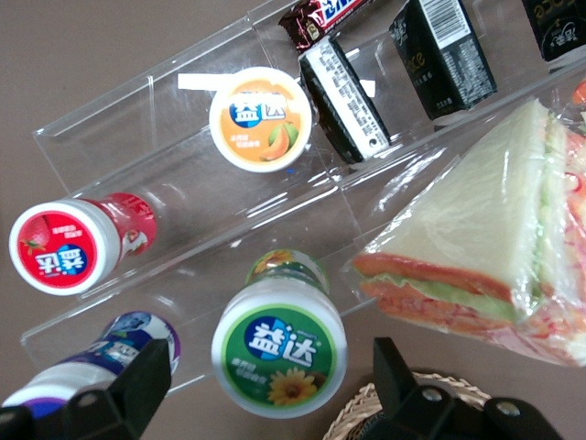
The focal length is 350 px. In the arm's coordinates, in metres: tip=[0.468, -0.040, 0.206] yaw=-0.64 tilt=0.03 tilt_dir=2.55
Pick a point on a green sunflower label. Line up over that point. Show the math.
Green sunflower label: pixel (280, 345)
Where the gripper would land: (274, 341)
Gap right in the image ≈ 0.004 m
Gap up in the image ≈ 0.007 m
Image right, in the arm's axes = (cos(yaw), sin(yaw)) = (cos(-0.64), sin(-0.64)) = (0.802, -0.597)
Image up, in the arm's axes = (-sin(yaw), cos(yaw)) = (0.597, 0.802)
Move = gap right × image right + gap up × image up = 0.004 × (0.802, -0.597) + 0.007 × (0.597, 0.802) = (0.007, 0.003) m
Goal = tip + move = (0.468, -0.040) + (0.007, 0.003) = (0.475, -0.037) m
Distance to move = √(0.007² + 0.003²) = 0.008 m
Lined up before the move (within 0.02 m)? 0.008 < 0.02, so yes
